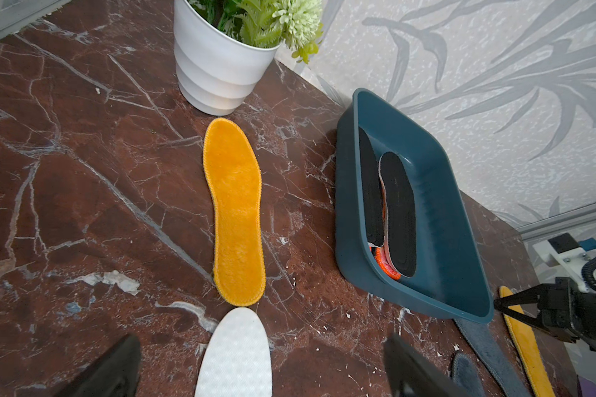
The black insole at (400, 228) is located thirty-six centimetres from the end effector's fingertips.
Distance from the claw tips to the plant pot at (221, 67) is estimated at twenty-seven centimetres.
